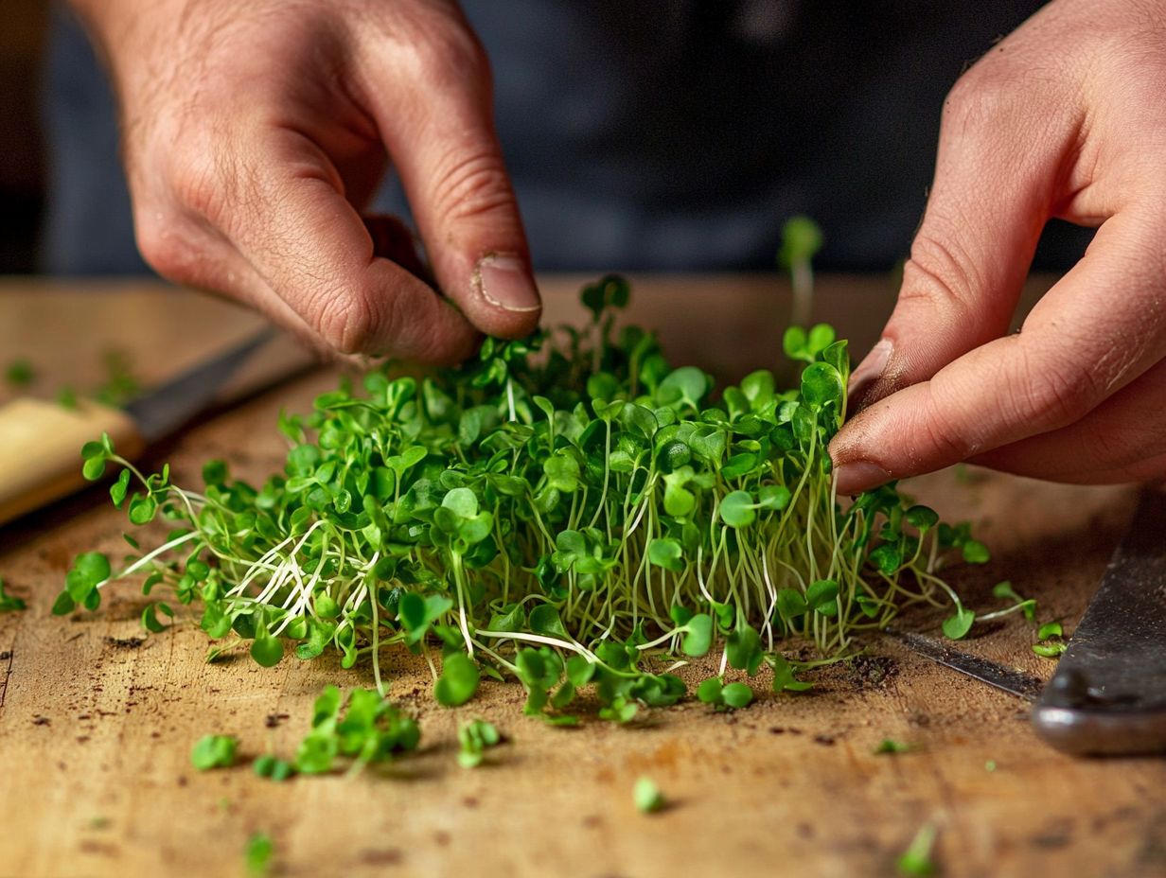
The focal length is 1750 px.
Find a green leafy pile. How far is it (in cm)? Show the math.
Location: (544, 528)
Endpoints: (83, 556), (964, 528)
Apparent size = sqrt((964 - 83)^2 + (556 - 528)^2) = 881 px
True size: about 17.5 cm
Distance = focal length * true size / apparent size = 1750 * 17.5 / 881 = 34.8 cm
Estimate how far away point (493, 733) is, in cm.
31.4
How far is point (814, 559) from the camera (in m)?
0.357
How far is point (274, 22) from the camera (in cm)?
38.3
